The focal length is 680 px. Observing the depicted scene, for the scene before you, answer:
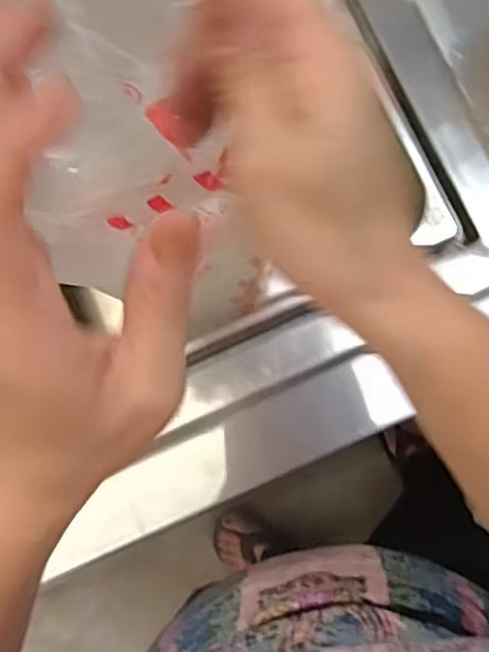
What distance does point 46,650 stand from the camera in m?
1.30

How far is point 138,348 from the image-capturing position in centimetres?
20.0

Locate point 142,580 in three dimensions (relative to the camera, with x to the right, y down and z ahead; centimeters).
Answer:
(-19.4, 49.5, 135.6)

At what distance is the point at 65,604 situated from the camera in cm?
130.6

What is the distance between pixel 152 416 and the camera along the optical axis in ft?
0.68

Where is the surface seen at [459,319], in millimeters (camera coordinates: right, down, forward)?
(74, -2, 229)

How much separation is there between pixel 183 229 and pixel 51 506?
10.5 cm

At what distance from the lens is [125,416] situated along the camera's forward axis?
203mm

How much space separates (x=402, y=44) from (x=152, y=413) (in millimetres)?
432

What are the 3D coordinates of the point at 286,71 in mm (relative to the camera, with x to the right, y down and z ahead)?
(13, -73, 195)

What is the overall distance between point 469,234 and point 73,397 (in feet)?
1.26

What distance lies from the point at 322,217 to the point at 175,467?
3.801ft

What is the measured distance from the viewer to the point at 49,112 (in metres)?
0.18

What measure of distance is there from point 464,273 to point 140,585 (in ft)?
3.54

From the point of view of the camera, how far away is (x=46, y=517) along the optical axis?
23.6cm

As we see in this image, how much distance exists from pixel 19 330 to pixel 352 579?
0.28m

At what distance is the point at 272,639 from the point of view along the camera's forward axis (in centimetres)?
33.0

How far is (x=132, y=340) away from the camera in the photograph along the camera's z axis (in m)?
0.20
